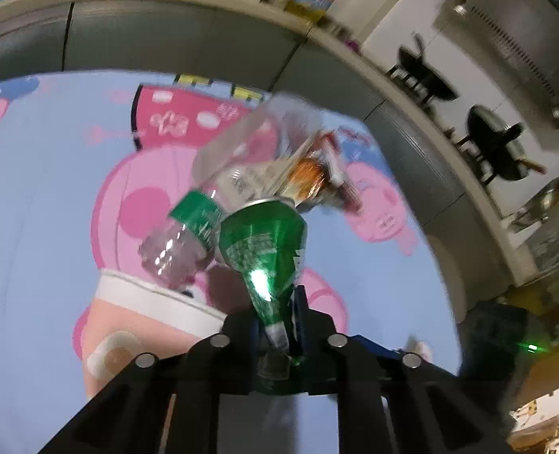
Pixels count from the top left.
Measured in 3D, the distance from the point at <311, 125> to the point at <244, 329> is 18.7 cm.
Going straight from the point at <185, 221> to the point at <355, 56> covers 78.6 cm.
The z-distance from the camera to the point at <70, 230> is 13.0 cm.
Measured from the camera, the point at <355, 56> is 61.7 cm away.
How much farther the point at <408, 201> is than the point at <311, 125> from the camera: 48.4 cm.
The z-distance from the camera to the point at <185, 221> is 13.7 cm.
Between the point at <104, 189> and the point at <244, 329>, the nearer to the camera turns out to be the point at <244, 329>.
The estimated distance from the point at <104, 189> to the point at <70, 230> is 4.6 cm.
